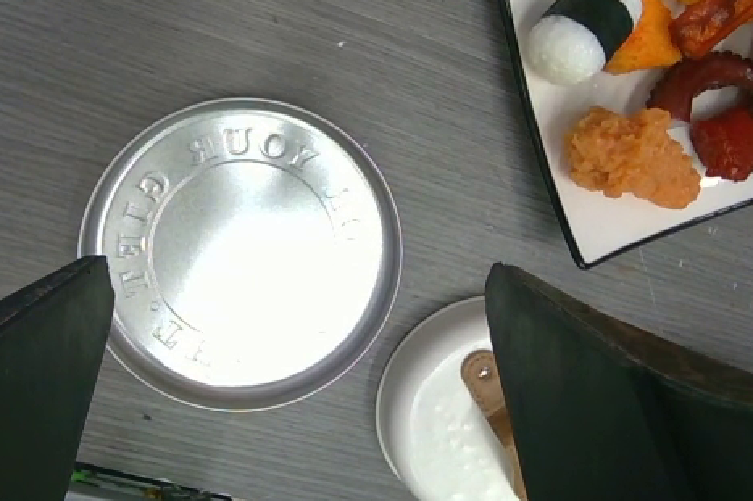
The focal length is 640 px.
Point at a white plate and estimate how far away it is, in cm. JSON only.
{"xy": [440, 447], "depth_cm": 28.2}
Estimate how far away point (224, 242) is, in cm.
28.1
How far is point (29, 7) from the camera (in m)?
0.256
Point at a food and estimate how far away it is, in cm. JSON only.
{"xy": [619, 153], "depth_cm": 25.0}
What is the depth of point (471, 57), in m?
0.285
